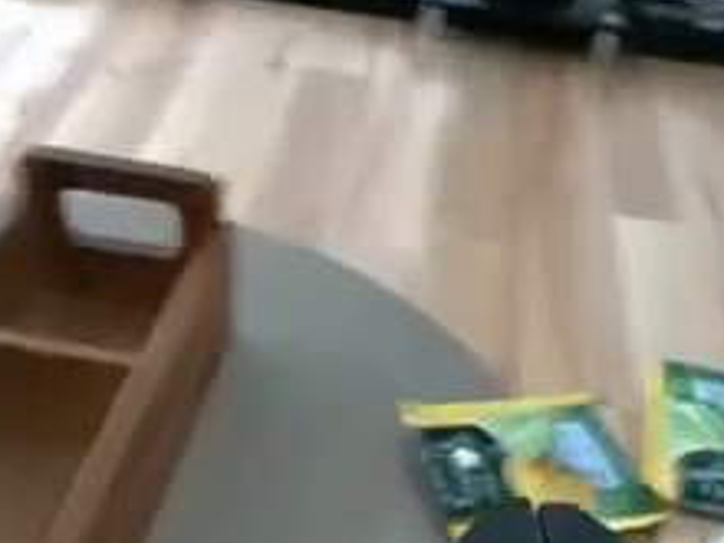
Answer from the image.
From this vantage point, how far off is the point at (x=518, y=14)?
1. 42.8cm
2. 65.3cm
2

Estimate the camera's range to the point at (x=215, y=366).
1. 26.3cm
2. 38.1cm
2

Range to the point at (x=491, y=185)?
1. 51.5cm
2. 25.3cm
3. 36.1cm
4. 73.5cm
1

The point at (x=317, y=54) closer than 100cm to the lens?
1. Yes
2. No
1

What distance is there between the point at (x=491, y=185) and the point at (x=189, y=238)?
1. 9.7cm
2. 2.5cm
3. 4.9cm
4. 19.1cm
4

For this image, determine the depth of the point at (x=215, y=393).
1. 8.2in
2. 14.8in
2

